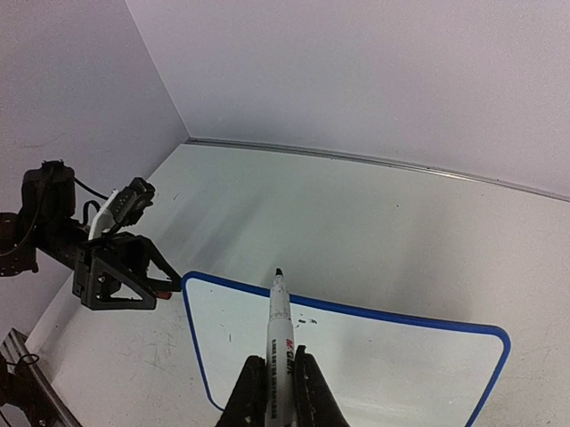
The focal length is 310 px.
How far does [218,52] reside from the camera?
2.035 feet

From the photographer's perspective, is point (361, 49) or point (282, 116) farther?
point (282, 116)

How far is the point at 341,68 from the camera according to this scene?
0.519m

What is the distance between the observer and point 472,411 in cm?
19.1

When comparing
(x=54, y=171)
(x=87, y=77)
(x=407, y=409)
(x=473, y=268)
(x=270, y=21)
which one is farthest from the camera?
(x=87, y=77)

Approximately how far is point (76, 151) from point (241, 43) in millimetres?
457

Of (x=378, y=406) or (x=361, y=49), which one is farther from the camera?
(x=361, y=49)

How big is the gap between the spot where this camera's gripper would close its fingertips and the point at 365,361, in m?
0.164

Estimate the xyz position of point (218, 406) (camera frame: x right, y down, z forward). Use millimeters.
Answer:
(-77, 249, 340)

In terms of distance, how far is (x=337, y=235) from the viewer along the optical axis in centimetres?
51.2

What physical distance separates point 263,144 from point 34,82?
0.580 metres

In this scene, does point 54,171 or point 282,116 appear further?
point 282,116

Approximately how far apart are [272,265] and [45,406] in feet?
1.718

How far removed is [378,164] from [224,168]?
35.7cm

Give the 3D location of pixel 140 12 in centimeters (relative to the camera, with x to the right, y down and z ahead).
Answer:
(-35.0, -51.3, 60.9)

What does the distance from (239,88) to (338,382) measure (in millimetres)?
641

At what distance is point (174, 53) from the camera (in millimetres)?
678

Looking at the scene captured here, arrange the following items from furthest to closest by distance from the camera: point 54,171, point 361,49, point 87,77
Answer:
point 87,77, point 361,49, point 54,171

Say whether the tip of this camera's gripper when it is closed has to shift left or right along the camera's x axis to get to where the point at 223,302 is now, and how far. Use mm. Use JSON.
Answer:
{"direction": "left", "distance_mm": 52}

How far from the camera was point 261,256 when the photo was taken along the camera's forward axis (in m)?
0.522

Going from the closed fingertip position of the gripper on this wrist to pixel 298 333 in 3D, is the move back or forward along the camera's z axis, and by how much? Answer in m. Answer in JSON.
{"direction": "forward", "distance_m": 0.151}

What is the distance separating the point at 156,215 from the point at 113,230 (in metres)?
0.371

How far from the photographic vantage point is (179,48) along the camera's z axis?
65.7cm

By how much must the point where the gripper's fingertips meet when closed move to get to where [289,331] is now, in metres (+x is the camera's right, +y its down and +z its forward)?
(0.002, -0.010, 0.008)

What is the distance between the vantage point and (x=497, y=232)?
1.387 ft

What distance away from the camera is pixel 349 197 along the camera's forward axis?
561 mm

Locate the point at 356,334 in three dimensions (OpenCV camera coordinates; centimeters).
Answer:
(6.1, 9.4, 22.1)
